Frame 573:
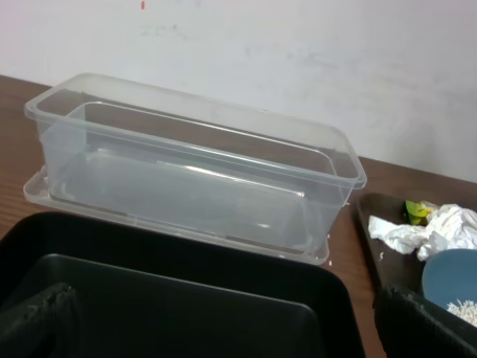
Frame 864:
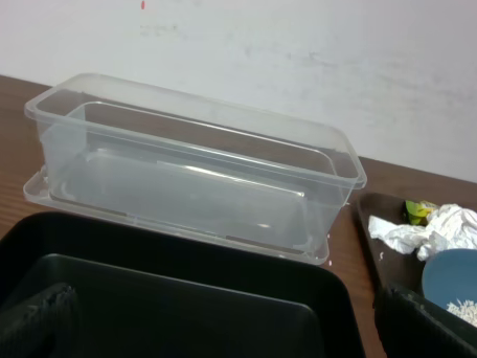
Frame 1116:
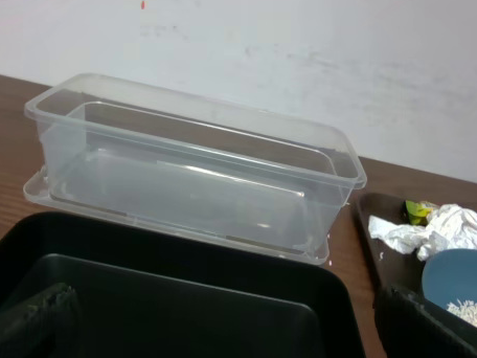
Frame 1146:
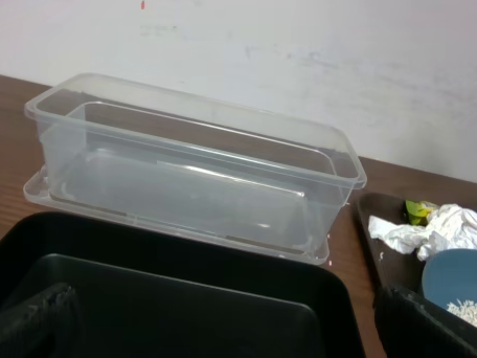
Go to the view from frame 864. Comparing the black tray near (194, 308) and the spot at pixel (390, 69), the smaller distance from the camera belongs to the black tray near (194, 308).
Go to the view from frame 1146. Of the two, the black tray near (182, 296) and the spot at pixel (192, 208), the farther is the spot at pixel (192, 208).
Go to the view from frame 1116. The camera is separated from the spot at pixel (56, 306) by 8 cm.
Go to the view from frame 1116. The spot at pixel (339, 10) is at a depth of 51 cm.
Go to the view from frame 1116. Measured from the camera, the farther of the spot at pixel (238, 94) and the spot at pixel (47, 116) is the spot at pixel (238, 94).
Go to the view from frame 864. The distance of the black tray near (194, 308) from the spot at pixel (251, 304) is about 5 cm.
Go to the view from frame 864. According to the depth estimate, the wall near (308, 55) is 55 cm from the camera.
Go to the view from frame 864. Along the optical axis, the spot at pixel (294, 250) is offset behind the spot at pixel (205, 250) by 7 cm.
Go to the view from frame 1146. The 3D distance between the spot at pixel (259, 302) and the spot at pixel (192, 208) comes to 11 cm.
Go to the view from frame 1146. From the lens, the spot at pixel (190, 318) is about 27 cm away.
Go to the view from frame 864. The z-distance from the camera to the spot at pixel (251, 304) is 29 cm.
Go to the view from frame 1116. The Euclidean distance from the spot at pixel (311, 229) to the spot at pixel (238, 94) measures 31 cm.
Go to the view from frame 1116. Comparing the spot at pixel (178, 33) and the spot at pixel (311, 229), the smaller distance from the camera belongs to the spot at pixel (311, 229).
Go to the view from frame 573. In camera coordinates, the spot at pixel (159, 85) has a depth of 58 cm.
